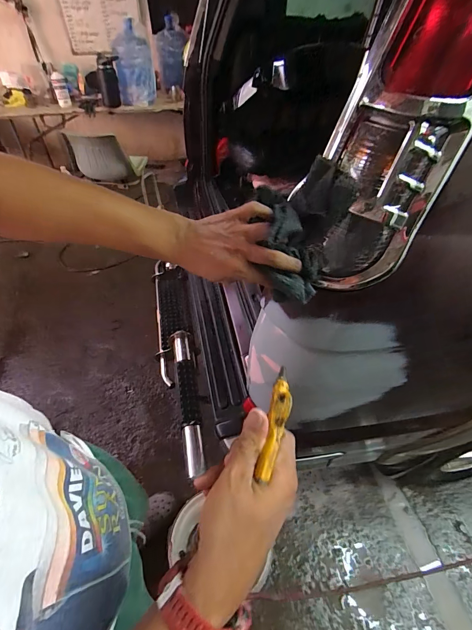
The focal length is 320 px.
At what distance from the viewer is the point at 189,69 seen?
1374 mm

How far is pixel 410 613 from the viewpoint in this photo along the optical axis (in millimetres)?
1061

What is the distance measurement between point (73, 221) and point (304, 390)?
1.358ft

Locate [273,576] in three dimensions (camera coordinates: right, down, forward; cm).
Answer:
(13.2, 91.9, 114.0)

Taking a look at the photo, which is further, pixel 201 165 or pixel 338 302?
pixel 201 165

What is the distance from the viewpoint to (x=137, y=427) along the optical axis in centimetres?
151.4

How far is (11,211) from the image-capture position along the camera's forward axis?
0.34 metres

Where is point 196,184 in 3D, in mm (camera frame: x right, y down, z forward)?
(-204, -667, 1661)

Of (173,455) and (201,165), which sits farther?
(201,165)

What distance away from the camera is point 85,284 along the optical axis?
2219mm

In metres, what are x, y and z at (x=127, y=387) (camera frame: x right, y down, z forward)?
(-0.555, 0.366, 1.654)

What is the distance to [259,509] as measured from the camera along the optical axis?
26.4 centimetres

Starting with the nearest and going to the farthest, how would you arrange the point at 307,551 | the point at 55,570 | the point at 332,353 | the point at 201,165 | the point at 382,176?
the point at 55,570 → the point at 382,176 → the point at 332,353 → the point at 307,551 → the point at 201,165

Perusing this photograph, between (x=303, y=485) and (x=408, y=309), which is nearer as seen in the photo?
(x=408, y=309)

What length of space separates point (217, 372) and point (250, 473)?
2.663 feet

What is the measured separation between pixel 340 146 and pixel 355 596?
1.37 meters

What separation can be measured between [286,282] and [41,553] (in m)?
0.35

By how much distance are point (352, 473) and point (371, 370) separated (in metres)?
1.08

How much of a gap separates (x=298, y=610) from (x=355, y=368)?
106.2 centimetres

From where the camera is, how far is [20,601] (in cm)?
23.2

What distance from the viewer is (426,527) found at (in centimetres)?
124.1

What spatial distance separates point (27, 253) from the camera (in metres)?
2.35

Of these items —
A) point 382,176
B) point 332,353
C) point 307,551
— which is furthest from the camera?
point 307,551
